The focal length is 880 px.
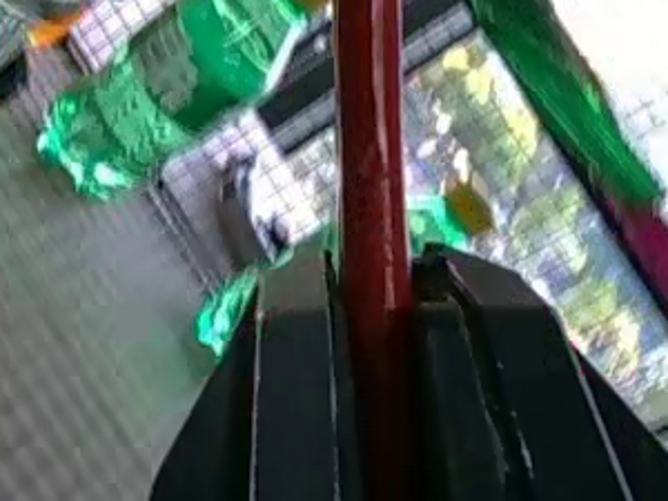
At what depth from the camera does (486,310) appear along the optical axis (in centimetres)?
7.8

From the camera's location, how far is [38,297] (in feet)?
1.158

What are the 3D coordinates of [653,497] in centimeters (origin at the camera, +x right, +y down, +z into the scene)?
(2.3, 1.8, 6.6)

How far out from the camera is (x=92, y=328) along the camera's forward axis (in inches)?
14.78

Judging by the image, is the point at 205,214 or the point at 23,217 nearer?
the point at 23,217

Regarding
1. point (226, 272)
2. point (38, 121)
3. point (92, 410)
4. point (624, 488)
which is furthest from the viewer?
point (226, 272)

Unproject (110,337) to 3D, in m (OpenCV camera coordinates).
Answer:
(-0.098, 0.038, 0.383)

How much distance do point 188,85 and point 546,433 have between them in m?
0.341

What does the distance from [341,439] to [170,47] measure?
33.9cm

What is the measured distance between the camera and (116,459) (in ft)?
1.120

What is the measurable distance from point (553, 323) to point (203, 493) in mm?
33

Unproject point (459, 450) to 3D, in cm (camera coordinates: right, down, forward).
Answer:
(0.9, 1.5, 6.7)

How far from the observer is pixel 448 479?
0.066 m

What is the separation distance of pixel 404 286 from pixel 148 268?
1.239ft

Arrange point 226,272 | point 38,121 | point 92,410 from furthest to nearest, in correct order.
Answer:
1. point 226,272
2. point 38,121
3. point 92,410

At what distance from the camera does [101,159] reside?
409 millimetres

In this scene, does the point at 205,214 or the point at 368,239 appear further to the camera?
the point at 205,214

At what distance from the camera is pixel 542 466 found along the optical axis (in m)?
0.065

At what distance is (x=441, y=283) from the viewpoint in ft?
0.287

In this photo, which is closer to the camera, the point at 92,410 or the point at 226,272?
the point at 92,410

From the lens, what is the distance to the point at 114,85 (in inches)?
15.45

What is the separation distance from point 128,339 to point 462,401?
340 mm
